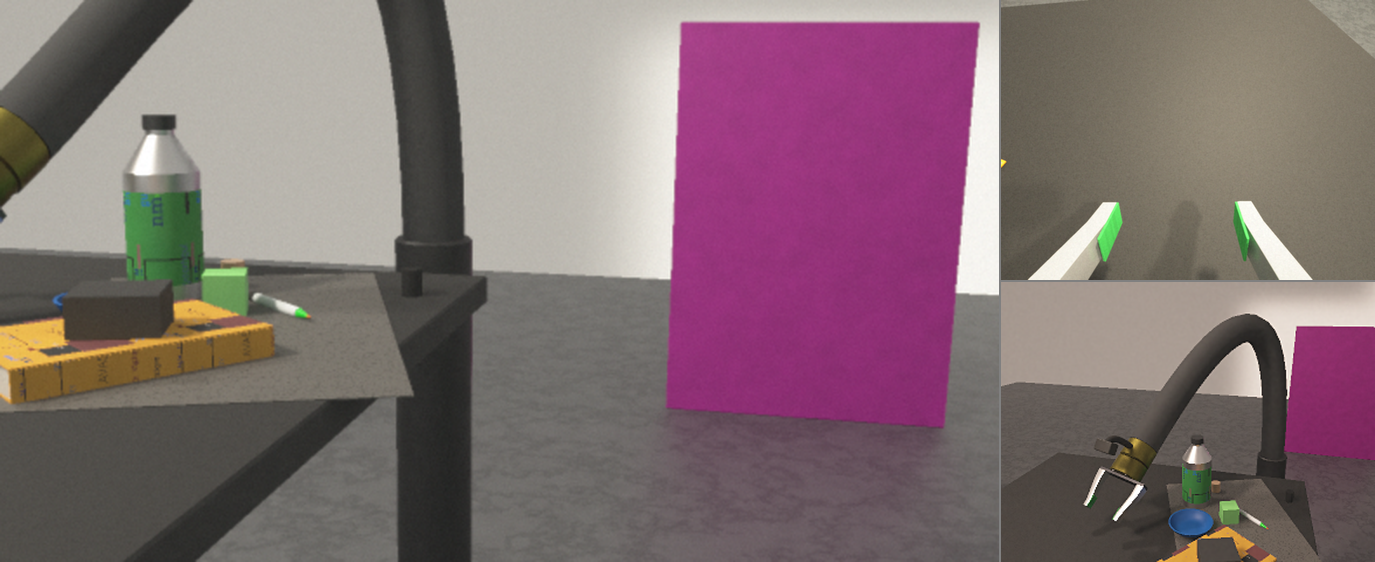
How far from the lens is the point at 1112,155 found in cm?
18.5

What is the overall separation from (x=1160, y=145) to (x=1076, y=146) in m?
0.081

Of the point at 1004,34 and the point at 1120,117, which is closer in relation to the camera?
the point at 1120,117

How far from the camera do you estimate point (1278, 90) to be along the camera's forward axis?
24.1cm

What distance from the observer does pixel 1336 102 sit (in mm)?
236

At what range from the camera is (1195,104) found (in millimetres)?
222

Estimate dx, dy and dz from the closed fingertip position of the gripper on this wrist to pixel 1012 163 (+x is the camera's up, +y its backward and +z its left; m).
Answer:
(0.023, -0.056, 0.153)

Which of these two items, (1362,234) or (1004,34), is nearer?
(1362,234)

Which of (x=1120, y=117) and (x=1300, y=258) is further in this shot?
(x=1120, y=117)

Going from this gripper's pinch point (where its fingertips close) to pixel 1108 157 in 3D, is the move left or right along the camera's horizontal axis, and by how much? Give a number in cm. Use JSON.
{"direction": "left", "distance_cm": 6.9}

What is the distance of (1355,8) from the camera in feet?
6.543

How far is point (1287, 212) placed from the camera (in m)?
0.168

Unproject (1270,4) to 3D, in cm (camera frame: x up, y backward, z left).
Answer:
(24.4, -34.6, -14.9)

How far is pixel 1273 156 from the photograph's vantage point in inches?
7.67

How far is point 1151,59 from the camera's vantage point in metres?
0.255

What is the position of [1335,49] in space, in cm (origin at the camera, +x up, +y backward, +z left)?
(13.7, -29.0, -22.3)

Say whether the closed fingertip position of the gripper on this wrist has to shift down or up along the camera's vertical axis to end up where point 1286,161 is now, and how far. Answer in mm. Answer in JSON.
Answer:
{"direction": "up", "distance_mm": 23}

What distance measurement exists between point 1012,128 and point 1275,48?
34.1 centimetres

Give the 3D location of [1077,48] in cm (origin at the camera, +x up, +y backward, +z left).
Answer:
(12.2, -25.7, 14.7)

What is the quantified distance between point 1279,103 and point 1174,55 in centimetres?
15.2

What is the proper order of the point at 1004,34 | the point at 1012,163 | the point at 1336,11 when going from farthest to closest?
the point at 1336,11
the point at 1004,34
the point at 1012,163

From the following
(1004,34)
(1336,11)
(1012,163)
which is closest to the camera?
(1012,163)

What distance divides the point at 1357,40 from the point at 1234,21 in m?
2.116

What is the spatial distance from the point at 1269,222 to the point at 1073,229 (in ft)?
0.527

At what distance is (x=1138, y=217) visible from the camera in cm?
15.9

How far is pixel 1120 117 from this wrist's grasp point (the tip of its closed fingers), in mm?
130

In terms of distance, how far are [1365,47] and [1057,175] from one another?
2386 mm
